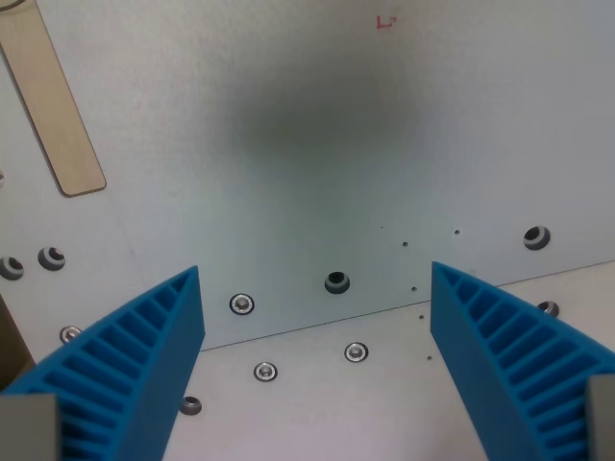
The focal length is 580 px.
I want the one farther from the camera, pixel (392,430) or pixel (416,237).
Pixel (392,430).
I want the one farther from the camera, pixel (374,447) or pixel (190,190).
Pixel (374,447).
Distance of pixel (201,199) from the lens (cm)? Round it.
About 30 centimeters.
